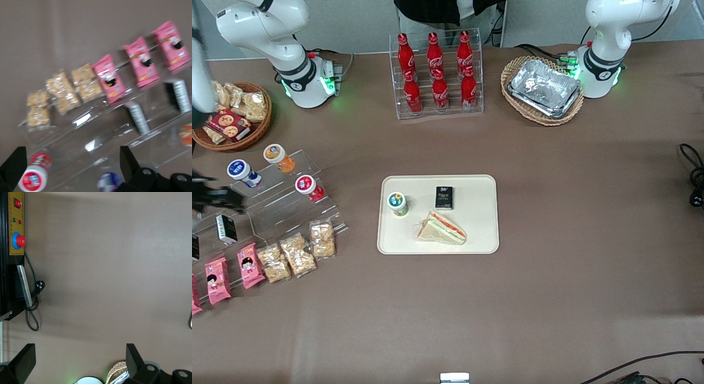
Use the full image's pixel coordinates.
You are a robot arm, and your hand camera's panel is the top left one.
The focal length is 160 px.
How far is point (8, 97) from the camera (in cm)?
49.3
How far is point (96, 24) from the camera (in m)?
0.48
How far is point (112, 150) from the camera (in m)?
0.51
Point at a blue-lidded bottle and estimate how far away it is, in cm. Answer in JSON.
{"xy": [109, 182], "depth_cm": 32.8}
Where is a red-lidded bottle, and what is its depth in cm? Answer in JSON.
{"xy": [35, 177], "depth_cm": 33.6}
